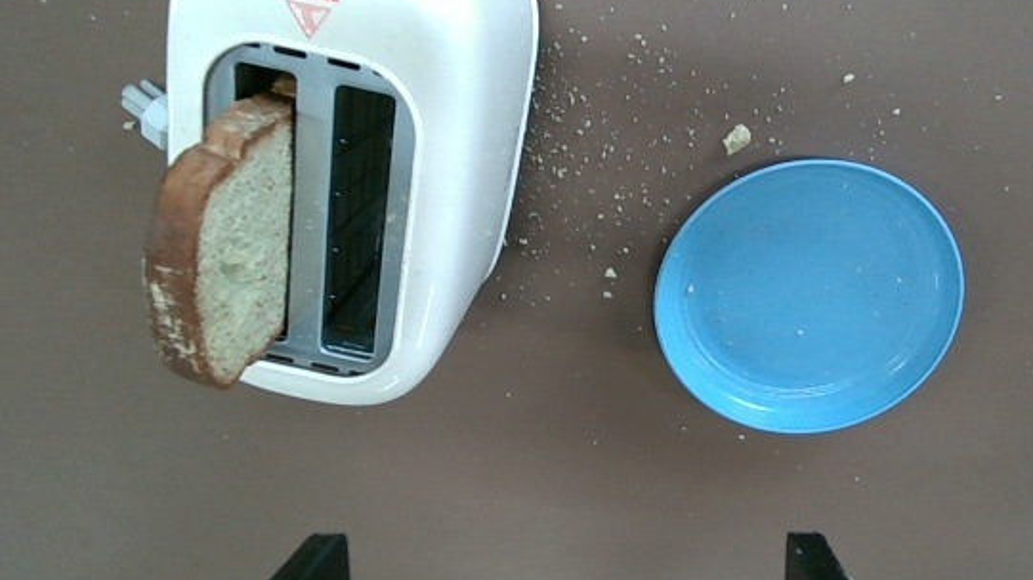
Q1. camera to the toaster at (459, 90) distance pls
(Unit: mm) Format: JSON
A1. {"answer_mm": 301}

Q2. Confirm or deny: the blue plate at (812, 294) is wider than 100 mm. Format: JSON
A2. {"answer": true}

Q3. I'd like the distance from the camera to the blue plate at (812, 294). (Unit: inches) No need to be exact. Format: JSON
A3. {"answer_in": 20}

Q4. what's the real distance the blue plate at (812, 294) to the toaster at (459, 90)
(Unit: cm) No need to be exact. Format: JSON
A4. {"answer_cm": 29}

